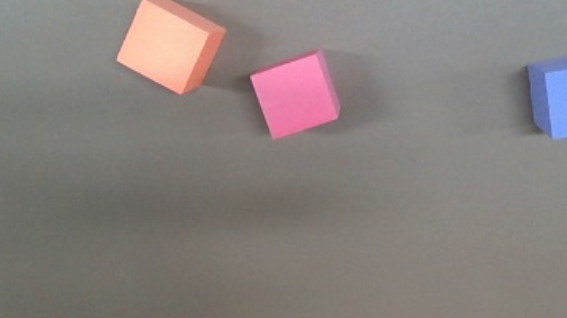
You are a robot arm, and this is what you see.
the orange block at [171, 43] z-depth	513 mm
the pinkish-red block at [295, 90] - width	64 mm
